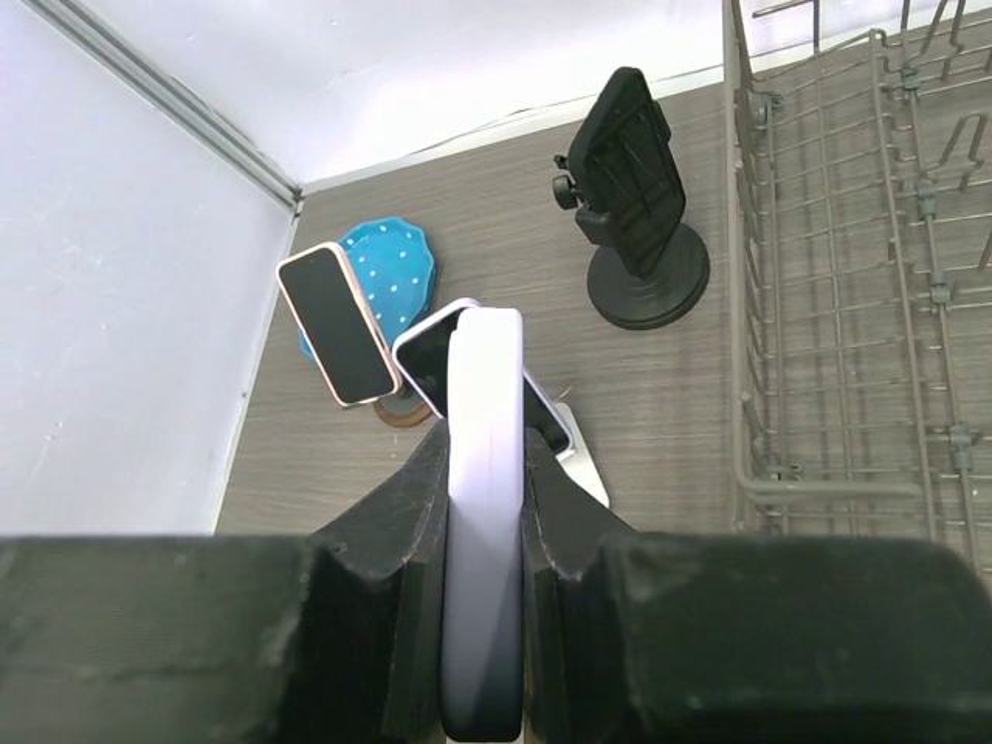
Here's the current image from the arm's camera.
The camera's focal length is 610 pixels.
The white wedge stand and the rack differ in depth, and the closer of them is the white wedge stand.
From the lens, the phone at [318, 282] is about 545 millimeters away.
The estimate for the length of the phone at [318, 282] is 149 millimeters.
